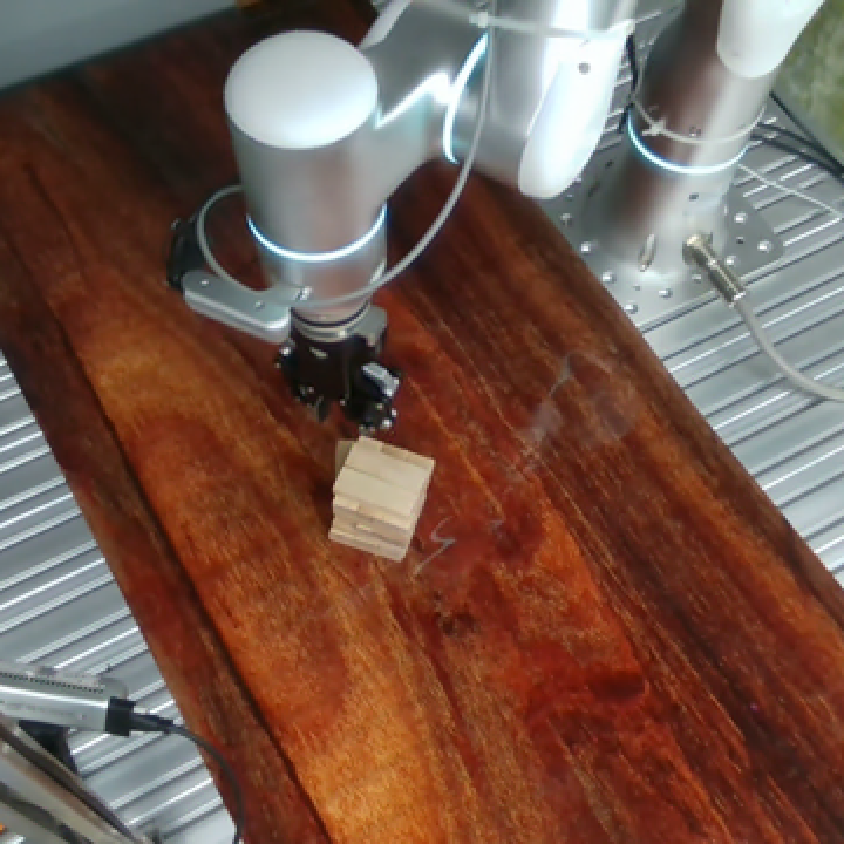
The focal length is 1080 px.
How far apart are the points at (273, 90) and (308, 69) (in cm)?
2.4
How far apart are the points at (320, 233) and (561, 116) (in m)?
0.18
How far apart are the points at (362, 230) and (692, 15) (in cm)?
40.3
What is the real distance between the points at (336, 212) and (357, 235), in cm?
3.6
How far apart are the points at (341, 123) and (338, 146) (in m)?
0.02
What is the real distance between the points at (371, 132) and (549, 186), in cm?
12.9
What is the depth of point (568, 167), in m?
0.73
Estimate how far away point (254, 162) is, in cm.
68.8
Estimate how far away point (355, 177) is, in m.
0.70
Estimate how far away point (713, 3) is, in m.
0.90
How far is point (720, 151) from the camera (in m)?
1.06
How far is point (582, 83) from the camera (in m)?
0.69
